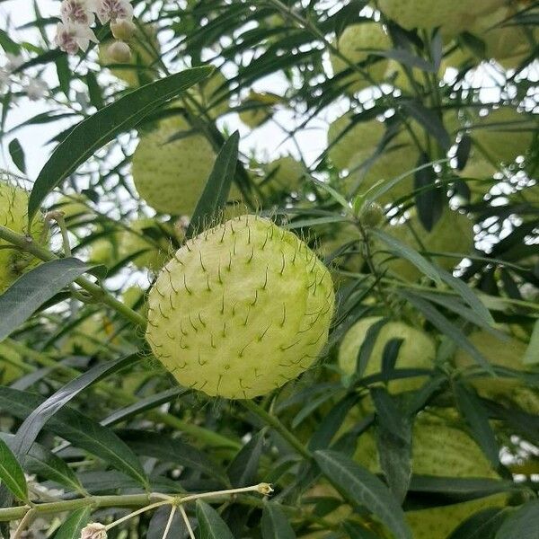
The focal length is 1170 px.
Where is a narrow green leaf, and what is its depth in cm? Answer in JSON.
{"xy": [107, 129], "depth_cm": 37.1}
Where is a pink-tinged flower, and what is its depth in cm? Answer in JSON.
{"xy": [74, 37], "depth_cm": 46.2}
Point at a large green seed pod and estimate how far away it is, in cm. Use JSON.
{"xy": [240, 309], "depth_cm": 36.0}
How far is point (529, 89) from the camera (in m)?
0.58
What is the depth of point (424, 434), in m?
0.49
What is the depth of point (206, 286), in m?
0.36
